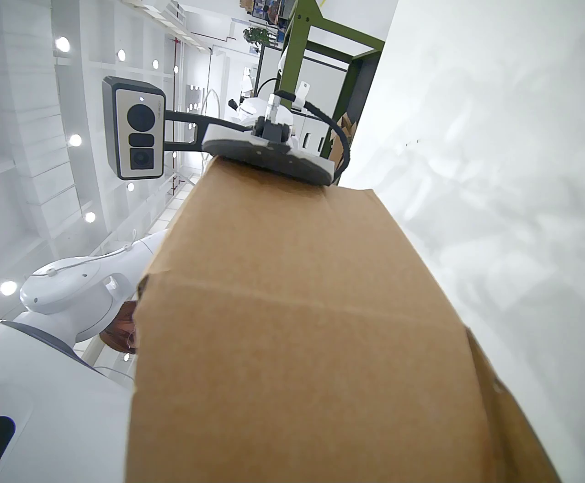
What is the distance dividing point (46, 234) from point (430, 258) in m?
4.80

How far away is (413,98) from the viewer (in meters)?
0.33

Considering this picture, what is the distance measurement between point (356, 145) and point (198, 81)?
644.5cm

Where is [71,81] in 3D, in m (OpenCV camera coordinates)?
(-3.295, -2.319, 3.050)

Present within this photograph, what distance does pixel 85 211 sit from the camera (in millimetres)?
3843

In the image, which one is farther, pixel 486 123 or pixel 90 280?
pixel 90 280

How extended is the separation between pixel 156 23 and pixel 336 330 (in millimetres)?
6830

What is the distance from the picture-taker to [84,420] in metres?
0.20

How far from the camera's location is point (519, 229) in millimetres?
181

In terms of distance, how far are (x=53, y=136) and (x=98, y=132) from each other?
2.380 ft

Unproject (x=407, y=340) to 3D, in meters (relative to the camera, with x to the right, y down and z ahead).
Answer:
(0.039, 0.034, 0.067)

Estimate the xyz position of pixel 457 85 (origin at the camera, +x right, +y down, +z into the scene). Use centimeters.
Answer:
(21.6, -18.3, 25.4)

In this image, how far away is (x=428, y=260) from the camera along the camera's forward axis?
0.28 m

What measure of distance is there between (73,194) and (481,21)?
5.16 metres

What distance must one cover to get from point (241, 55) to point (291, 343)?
647.7cm

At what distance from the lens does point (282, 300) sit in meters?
0.07

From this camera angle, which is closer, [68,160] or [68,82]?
[68,82]

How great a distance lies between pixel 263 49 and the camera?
4.030 ft

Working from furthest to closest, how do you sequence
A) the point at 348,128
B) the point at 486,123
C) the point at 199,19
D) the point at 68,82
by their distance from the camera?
the point at 199,19, the point at 68,82, the point at 348,128, the point at 486,123

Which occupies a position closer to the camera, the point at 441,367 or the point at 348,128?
the point at 441,367

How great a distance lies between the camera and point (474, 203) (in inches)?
8.91

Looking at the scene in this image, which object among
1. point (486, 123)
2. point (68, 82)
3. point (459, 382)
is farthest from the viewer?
point (68, 82)

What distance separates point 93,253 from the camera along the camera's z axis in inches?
158.11
